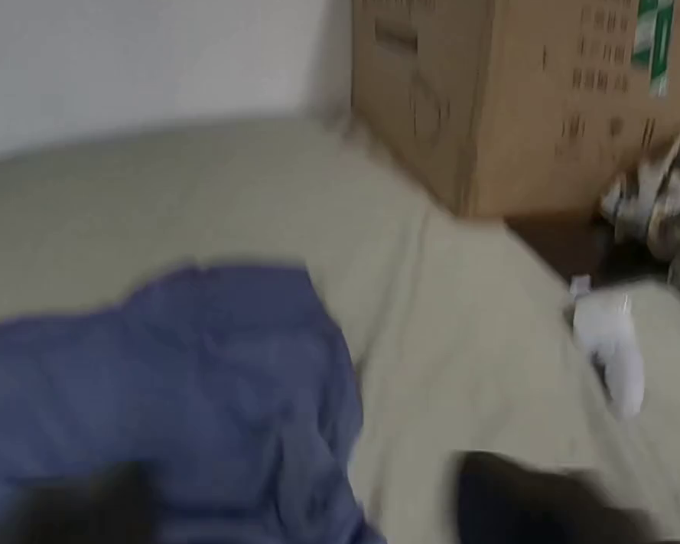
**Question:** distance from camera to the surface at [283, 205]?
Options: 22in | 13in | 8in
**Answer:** 22in

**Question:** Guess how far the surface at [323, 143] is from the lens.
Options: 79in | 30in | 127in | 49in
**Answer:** 30in

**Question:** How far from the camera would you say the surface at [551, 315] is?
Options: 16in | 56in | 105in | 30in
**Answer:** 16in

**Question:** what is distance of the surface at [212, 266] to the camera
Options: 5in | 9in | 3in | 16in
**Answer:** 16in

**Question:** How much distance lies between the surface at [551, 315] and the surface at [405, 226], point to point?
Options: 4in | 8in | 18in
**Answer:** 8in

